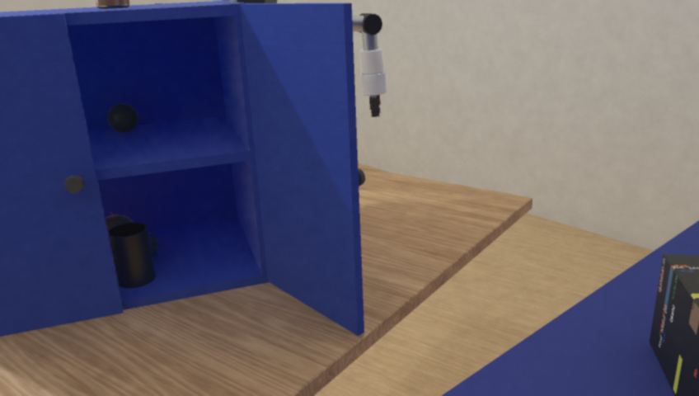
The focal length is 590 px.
farther-by the ball at pixel [123, 117] vs the spot at pixel [584, 350]:
86.9 centimetres
camera-to-spot at pixel [269, 88] distance:
90.5 centimetres
camera range to the mug at pixel [132, 255]:
102.4 centimetres
